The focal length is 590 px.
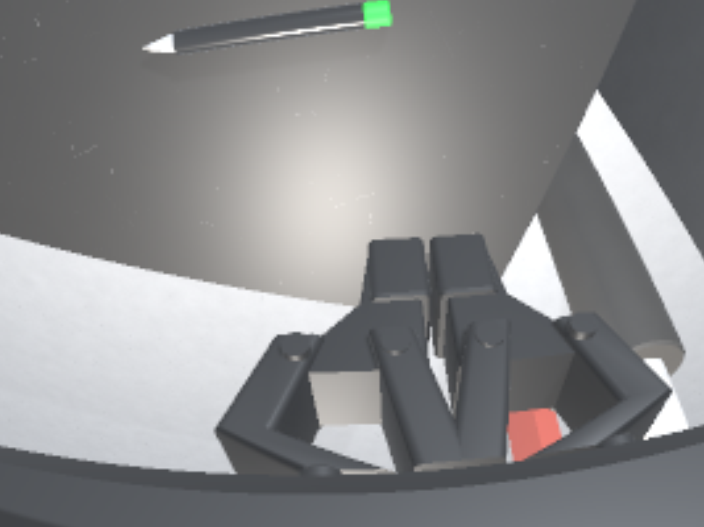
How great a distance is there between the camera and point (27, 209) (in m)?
0.38

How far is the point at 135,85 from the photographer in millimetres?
312

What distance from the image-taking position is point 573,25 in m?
0.28

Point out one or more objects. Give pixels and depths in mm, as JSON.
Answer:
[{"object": "marker", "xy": [275, 27], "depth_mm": 274}]

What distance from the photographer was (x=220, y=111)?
1.064ft

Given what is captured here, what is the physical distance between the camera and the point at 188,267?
41.8 centimetres
